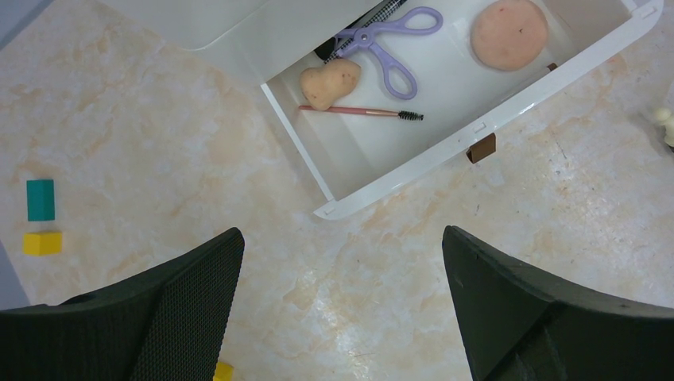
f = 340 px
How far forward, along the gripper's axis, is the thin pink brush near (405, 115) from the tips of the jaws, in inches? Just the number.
7

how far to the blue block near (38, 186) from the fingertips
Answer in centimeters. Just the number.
45

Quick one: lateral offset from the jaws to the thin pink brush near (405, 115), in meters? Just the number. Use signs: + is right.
+0.06

